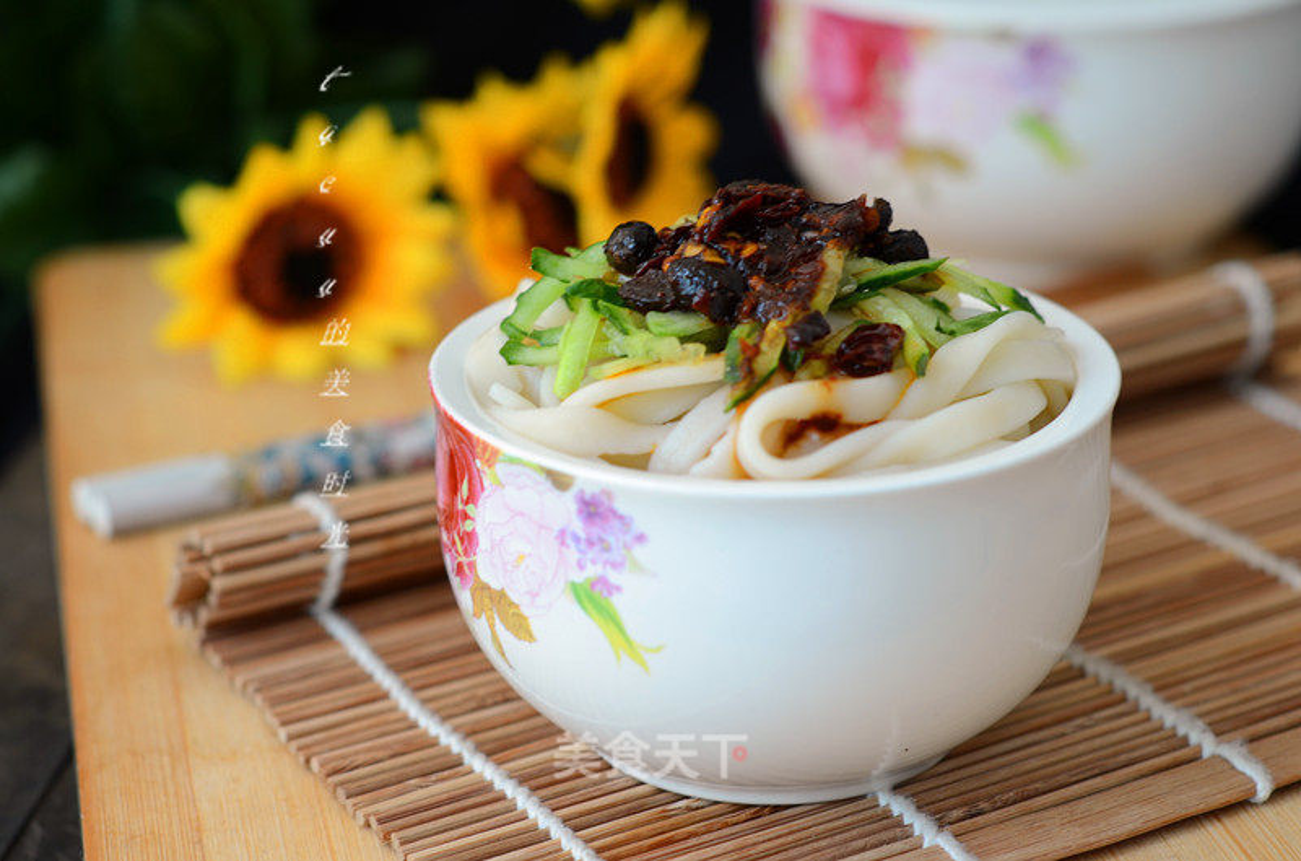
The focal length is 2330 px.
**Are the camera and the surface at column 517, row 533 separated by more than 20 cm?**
Yes

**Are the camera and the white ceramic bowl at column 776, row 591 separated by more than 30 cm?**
Yes

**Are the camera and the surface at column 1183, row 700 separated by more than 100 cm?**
No

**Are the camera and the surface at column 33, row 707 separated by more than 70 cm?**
No

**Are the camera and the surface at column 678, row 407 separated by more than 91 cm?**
No

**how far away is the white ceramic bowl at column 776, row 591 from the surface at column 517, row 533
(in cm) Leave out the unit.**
4.8

